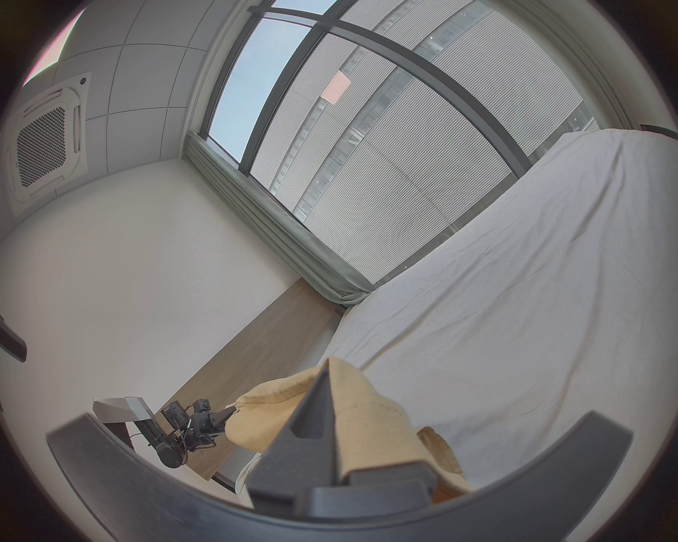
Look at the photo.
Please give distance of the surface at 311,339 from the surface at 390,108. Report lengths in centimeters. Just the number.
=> 160.4
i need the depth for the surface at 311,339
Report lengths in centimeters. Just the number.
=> 121.9
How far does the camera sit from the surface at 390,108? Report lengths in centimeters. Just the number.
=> 87.5
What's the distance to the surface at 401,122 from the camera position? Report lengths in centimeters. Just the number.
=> 89.6
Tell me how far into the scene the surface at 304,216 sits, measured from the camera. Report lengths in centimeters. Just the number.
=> 146.9
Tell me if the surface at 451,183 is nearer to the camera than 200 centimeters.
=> yes
